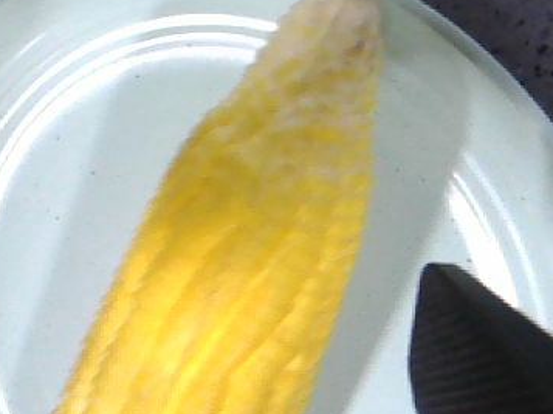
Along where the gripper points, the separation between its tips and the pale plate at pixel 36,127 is 9 centimeters.
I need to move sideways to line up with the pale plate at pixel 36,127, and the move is 5 centimeters to the left.
